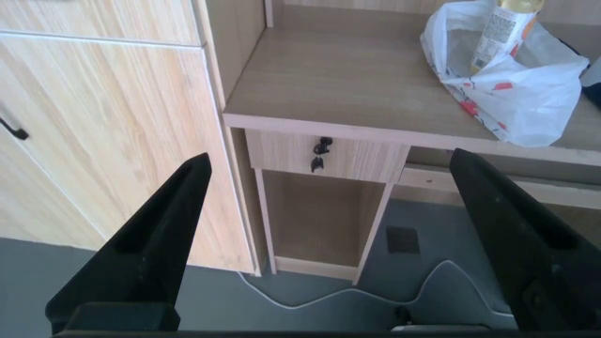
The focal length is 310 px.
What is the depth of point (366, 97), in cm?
54.9
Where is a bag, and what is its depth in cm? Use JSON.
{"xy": [520, 95], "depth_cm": 44.3}
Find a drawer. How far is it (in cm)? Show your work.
Pixel: (368, 161)
Edge pixels: (248, 147), (403, 165)
Apparent size = sqrt((403 - 248)^2 + (165 - 147)^2) = 156 px
Actual size: about 29.0 cm
Depth = focal length * actual size / apparent size = 310 * 29.0 / 156 = 57.6 cm
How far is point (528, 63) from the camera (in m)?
0.57
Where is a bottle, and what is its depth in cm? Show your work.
Pixel: (512, 20)
Edge pixels: (485, 28), (521, 42)
Apparent size = sqrt((521 - 485)^2 + (42 - 28)^2) = 39 px
Actual size: about 6.5 cm
Depth = focal length * actual size / apparent size = 310 * 6.5 / 39 = 51.7 cm
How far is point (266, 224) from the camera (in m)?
0.83
